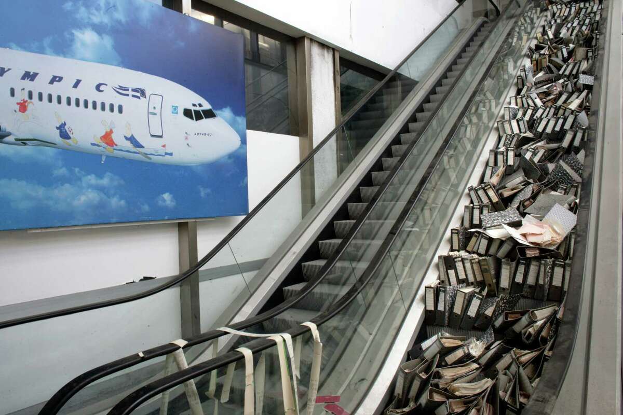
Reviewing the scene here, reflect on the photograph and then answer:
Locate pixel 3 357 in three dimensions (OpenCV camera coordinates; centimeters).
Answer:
(-144, 70, 203)

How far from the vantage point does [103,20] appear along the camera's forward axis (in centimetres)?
313

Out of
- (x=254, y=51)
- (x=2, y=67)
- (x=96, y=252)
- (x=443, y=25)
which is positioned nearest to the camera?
(x=2, y=67)

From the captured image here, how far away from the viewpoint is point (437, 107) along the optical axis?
15.3 ft

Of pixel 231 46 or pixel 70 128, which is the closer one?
pixel 70 128

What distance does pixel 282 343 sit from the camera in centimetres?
183

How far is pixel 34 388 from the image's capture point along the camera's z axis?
2129mm

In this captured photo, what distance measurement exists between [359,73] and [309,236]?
343cm

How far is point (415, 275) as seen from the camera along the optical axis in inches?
131

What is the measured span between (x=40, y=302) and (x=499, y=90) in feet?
17.8

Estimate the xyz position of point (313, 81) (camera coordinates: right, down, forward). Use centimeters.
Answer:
(3, -158, 539)

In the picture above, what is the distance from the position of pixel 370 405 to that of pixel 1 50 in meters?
3.05

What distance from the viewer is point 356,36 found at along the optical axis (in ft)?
20.1

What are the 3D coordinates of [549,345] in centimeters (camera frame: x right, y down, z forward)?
(131, 76, 238)

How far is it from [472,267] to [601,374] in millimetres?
2127

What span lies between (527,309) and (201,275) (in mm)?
2264

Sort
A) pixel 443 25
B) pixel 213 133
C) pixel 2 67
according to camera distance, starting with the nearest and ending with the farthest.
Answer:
pixel 2 67
pixel 213 133
pixel 443 25

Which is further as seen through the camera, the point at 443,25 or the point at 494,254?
the point at 443,25

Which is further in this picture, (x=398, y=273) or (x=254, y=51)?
(x=254, y=51)

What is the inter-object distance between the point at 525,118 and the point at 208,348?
447 centimetres

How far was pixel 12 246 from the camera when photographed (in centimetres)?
277

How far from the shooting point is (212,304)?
318 centimetres

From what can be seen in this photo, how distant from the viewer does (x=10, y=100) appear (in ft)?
8.67
